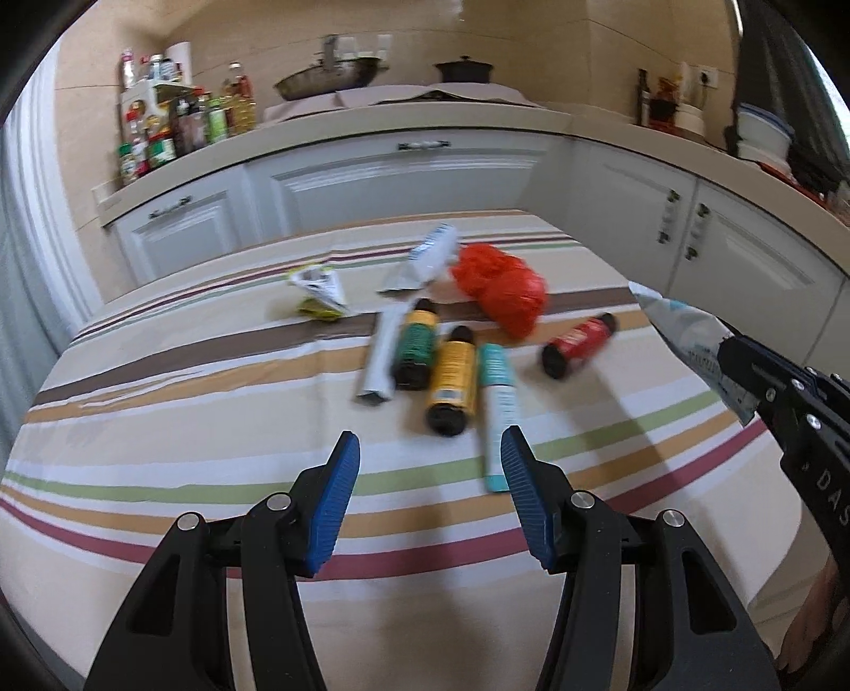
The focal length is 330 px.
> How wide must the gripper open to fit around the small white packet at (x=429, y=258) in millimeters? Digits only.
34
